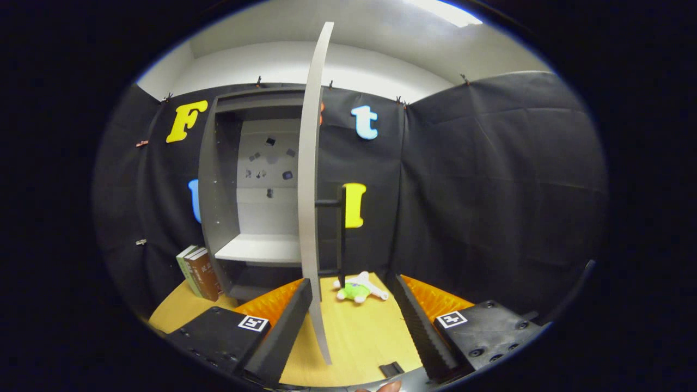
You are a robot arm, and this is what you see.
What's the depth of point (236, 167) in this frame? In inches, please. 25.2 in
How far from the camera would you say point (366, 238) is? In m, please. 1.172 m
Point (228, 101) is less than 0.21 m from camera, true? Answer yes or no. No
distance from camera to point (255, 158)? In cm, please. 67.8 cm
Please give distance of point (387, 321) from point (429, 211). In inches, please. 29.0 in
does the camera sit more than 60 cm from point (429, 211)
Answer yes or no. Yes
